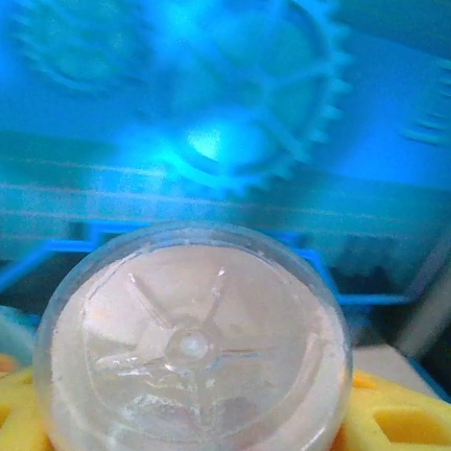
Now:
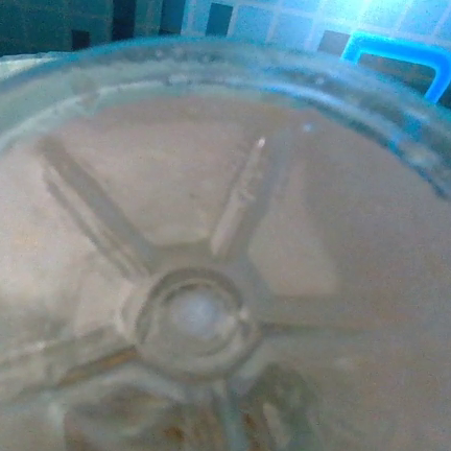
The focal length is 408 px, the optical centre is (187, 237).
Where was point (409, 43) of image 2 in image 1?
[133, 223]
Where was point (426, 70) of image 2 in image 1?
hidden
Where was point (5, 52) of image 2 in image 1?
out of view
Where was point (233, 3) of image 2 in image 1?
out of view
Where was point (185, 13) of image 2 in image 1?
out of view
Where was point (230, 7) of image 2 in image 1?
out of view
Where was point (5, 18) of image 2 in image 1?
out of view
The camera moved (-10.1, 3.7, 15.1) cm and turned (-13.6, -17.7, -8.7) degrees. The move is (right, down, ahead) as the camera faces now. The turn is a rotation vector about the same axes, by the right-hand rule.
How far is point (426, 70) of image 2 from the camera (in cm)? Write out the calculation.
Same point in image 1: hidden, so can't triangulate
Depth by eye: about 39.9 cm
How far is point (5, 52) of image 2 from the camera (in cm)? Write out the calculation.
Same point in image 1: out of view, so can't triangulate
Depth by eye: about 39.1 cm
